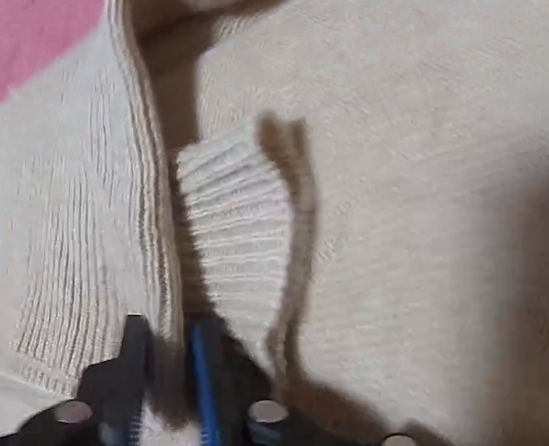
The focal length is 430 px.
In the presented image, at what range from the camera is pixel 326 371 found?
5.02 inches

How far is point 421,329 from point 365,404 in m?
0.027

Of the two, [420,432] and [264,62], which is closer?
[420,432]

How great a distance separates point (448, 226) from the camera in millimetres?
120

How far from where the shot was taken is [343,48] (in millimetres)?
149

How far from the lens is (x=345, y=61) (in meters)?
0.148

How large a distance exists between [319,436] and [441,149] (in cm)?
8.8

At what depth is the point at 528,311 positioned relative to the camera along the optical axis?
10.5 cm

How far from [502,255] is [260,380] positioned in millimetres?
79

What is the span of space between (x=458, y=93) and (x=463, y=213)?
0.039 metres

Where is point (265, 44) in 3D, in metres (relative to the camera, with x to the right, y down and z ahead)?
(-0.001, -0.071, 0.163)

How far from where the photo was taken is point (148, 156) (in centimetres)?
15.7

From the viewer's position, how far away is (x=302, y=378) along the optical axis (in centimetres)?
13.0

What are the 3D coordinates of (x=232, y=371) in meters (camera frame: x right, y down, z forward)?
(-0.011, 0.043, 0.121)

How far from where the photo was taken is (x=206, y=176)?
152 mm

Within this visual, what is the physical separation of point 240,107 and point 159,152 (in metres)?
0.036

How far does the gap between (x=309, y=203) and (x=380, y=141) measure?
31 mm

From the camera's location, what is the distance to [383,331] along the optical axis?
123 millimetres

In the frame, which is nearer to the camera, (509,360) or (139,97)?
(509,360)

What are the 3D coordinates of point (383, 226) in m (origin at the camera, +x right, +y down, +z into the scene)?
(0.034, 0.001, 0.131)
